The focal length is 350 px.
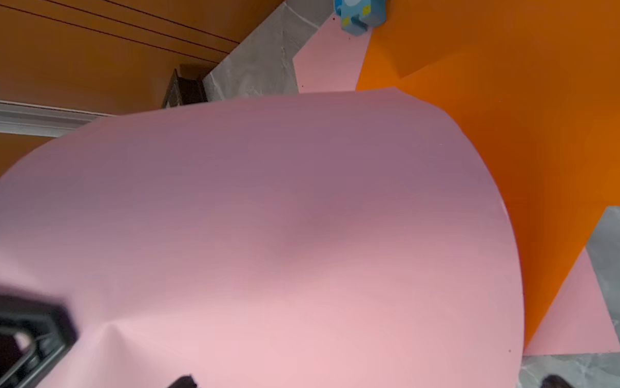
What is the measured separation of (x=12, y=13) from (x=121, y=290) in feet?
1.538

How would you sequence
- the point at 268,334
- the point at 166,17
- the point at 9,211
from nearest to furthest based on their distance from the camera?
the point at 268,334 → the point at 9,211 → the point at 166,17

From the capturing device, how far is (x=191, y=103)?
22.31 inches

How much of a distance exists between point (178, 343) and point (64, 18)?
475 mm

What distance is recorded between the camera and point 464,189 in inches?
5.64

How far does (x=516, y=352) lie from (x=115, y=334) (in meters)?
0.169

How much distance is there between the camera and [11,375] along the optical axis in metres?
0.157

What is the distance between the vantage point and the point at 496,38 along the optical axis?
205 millimetres

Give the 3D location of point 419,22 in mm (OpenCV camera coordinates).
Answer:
(85, -122, 254)

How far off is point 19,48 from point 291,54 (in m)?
0.390

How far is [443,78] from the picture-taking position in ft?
0.775

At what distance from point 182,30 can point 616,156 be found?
1.657ft

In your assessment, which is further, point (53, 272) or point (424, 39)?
point (424, 39)

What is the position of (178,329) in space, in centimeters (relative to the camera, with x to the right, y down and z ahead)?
(-5.0, 5.0, 14.8)

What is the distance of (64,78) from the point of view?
62.8cm

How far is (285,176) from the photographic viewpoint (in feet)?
0.503

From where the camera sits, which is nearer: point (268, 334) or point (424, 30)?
point (268, 334)

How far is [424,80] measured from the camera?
250 millimetres

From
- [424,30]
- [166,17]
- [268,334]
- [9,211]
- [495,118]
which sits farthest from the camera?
[166,17]

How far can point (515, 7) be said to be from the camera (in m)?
0.196

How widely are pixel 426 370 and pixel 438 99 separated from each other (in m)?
0.171

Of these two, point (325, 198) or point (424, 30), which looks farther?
point (424, 30)

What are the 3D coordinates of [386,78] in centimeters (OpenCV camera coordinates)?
(6.5, -8.9, 28.0)
